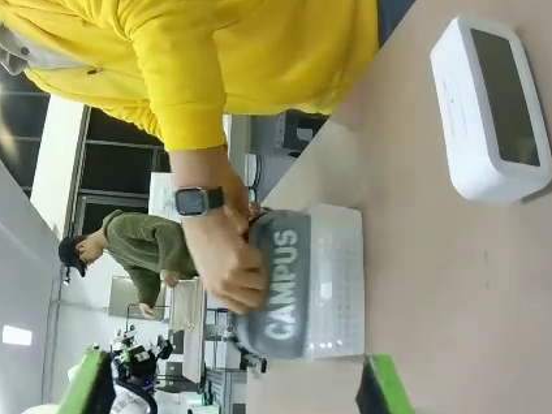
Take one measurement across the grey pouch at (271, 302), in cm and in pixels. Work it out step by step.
Actual span ~ 20.1 cm
Opposite edges: (267, 357), (280, 211)
Span in the image = sqrt((280 - 267)**2 + (357 - 211)**2) = 147 px
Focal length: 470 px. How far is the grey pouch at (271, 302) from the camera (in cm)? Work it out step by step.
Distance = focal length * actual span / span in the image = 470 * 20.1 / 147 = 64.3 cm
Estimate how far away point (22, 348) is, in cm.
409.2
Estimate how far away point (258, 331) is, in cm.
62.8
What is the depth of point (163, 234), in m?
2.14
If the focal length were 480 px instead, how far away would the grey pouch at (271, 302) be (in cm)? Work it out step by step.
Distance = focal length * actual span / span in the image = 480 * 20.1 / 147 = 65.6 cm
